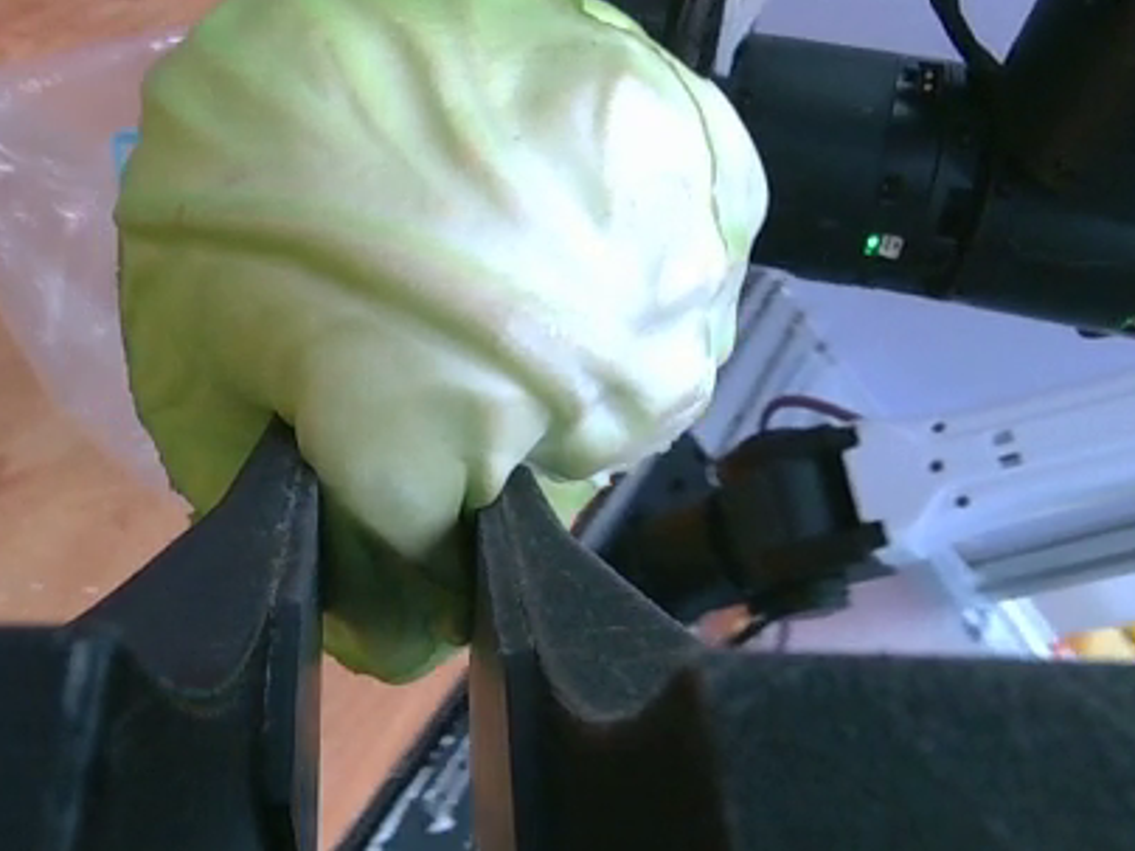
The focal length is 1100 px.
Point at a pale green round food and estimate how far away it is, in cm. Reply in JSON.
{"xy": [436, 220], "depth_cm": 11.8}
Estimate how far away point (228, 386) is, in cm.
12.6
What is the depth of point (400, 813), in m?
0.469
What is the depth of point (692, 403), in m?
0.132
